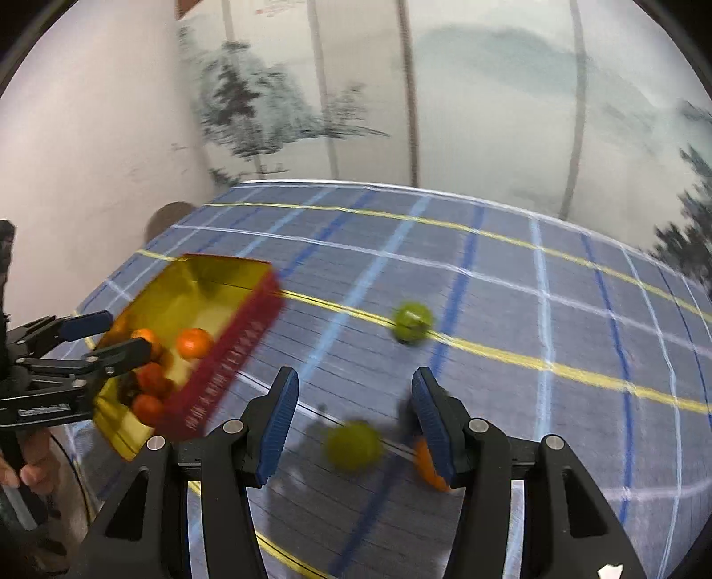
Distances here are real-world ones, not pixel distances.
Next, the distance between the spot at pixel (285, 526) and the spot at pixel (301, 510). Approximately 1.7 cm.
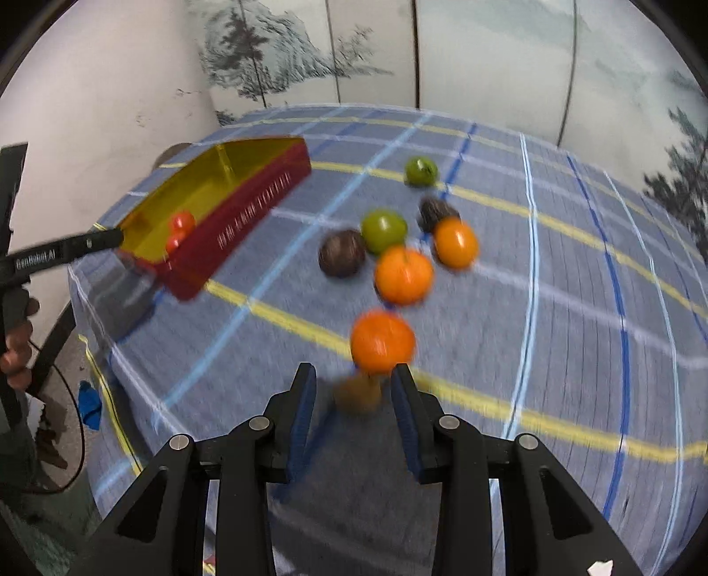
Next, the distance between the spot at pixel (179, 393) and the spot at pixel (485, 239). Approximately 28.4 cm.
